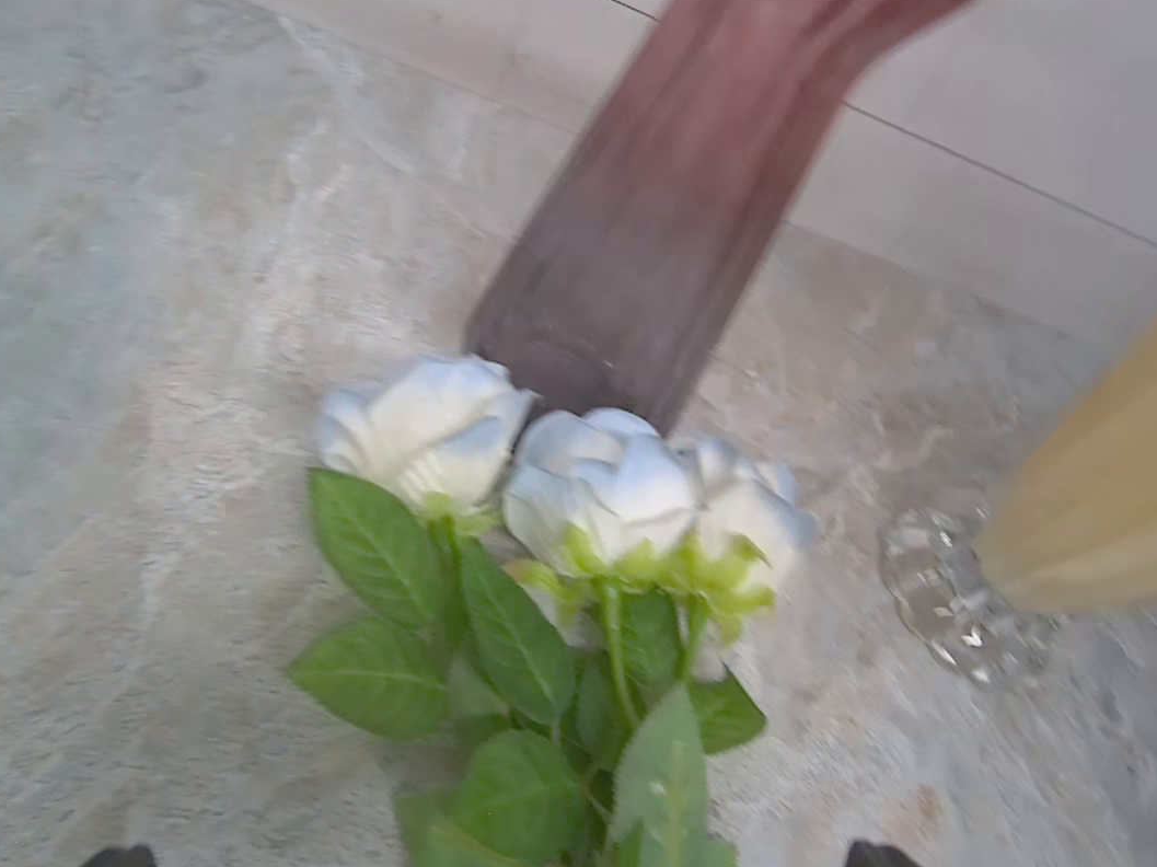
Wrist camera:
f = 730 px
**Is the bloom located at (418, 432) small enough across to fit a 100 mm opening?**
yes

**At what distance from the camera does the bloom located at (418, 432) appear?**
about 243 mm

